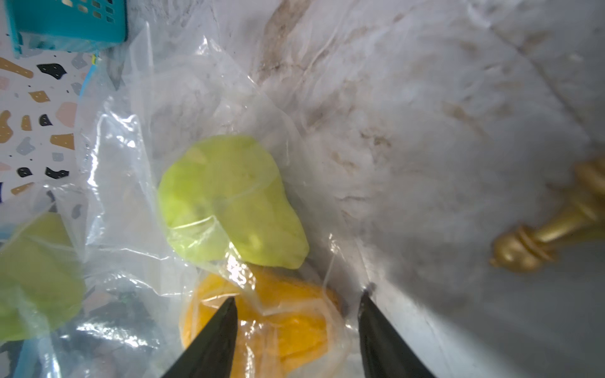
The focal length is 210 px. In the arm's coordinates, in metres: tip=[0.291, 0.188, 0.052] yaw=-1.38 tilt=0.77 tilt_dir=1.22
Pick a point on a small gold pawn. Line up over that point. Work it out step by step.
Small gold pawn: pixel (524, 248)
Where the gripper would land: (340, 275)
Offset right in the image ≈ 0.070 m
Offset up in the image ≈ 0.035 m
Image right, in the arm's axes = (cos(yaw), sin(yaw)) = (cos(-1.38), sin(-1.38)) = (0.190, -0.982)
Image up, in the arm's axes = (-sin(yaw), cos(yaw)) = (0.982, 0.190)
Move = offset right · image right + offset up · image up = 0.070 · (0.190, -0.982) + 0.035 · (0.982, 0.190) = (0.048, -0.062) m
Goal = tip + move = (0.291, 0.188) + (0.048, -0.062) = (0.339, 0.126) m
Distance to move = √(0.048² + (-0.062)²) = 0.078 m
Lined up already (within 0.02 m)? 0.078 ≥ 0.02, so no
